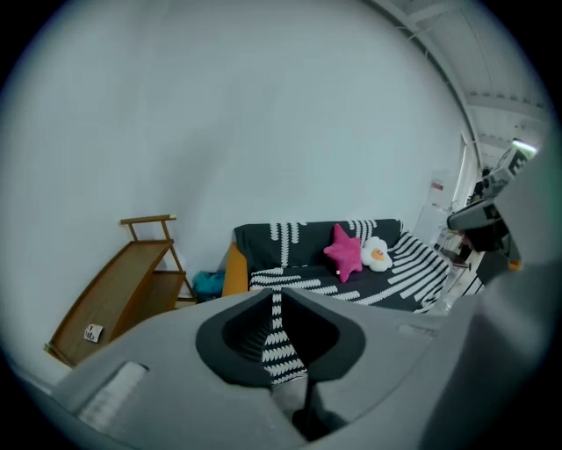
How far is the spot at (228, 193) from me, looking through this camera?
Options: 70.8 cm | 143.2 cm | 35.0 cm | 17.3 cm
70.8 cm
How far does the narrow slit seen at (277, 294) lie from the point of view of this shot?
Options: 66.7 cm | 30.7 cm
66.7 cm
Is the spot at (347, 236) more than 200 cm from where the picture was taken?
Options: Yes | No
No
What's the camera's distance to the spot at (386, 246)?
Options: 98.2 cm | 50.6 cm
98.2 cm
